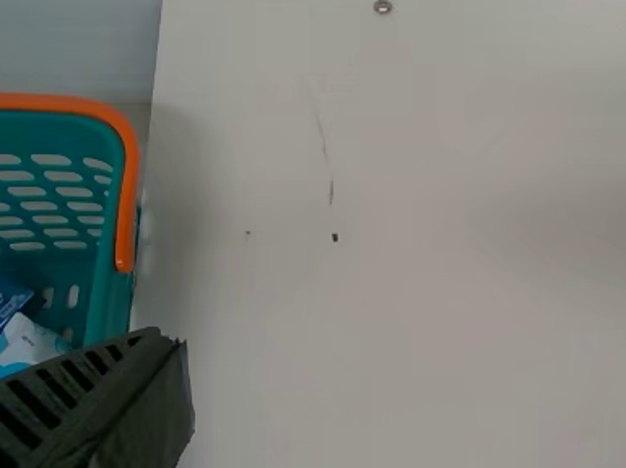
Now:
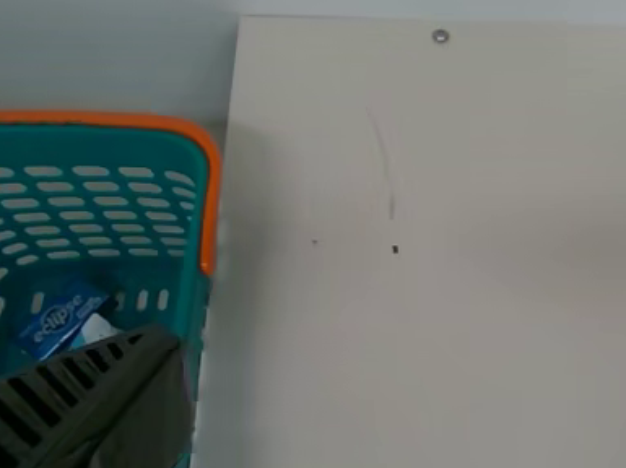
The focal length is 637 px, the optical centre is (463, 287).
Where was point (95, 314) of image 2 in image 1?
[18, 313]
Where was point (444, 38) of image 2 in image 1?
[387, 9]
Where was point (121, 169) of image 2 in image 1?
[33, 157]
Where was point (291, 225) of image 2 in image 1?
[223, 214]
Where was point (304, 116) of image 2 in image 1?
[236, 95]
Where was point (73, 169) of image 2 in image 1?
out of view
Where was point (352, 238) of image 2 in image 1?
[289, 226]
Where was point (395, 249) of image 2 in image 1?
[335, 237]
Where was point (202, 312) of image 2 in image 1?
[123, 312]
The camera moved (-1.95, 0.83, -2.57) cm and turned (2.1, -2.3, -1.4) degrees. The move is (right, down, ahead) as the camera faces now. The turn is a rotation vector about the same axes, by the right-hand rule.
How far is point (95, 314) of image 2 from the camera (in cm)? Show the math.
Match in image 1: (18, 313)
Lens distortion: too large to triangulate
Depth ≈ 52.5 cm
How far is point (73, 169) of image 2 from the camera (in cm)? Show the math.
Match in image 1: out of view, so can't triangulate
Depth ≈ 46.8 cm
